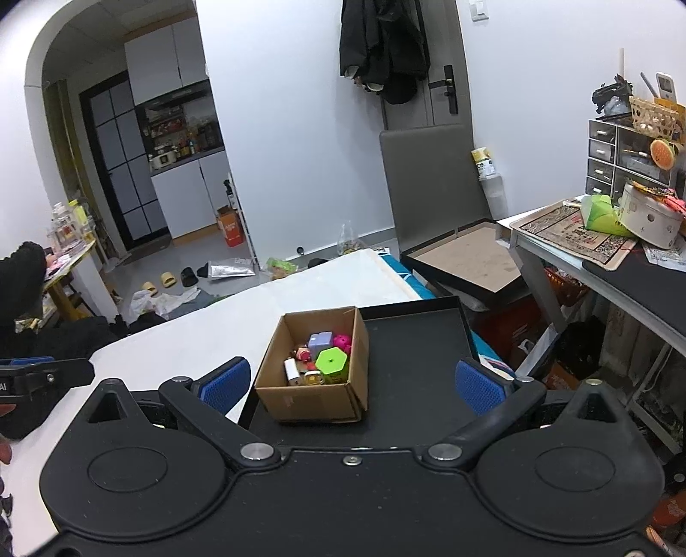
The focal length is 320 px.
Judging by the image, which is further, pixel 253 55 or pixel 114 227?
pixel 114 227

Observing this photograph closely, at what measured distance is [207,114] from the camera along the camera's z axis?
2.740 m

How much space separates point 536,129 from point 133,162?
365.5cm

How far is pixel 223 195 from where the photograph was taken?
2.792 metres

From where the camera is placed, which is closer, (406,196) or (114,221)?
(406,196)

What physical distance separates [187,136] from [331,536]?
3523mm

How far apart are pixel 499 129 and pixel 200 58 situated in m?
2.767

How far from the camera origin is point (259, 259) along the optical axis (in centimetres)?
195.2

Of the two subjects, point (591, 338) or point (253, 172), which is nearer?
point (591, 338)

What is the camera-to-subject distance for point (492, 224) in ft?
3.644

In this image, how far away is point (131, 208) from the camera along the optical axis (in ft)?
9.684

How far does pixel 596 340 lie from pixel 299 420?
864 millimetres

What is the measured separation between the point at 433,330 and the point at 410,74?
121.2 cm

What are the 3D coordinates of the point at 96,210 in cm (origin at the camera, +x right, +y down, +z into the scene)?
(-290.7, -84.3, 270.2)

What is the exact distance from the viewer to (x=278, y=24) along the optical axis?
4.163 ft

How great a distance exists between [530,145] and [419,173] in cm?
40.8

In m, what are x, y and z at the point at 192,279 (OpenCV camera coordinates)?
(-1.143, -0.034, 2.088)

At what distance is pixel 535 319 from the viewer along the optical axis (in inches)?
36.70

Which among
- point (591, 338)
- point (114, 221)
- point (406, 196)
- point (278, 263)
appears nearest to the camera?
point (591, 338)

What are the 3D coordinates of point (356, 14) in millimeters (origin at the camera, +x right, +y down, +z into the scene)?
(19, -1310, 1142)

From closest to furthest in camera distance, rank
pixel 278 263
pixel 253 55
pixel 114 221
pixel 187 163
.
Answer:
pixel 253 55 < pixel 278 263 < pixel 187 163 < pixel 114 221

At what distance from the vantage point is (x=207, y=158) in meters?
2.587

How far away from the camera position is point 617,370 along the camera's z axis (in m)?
0.582
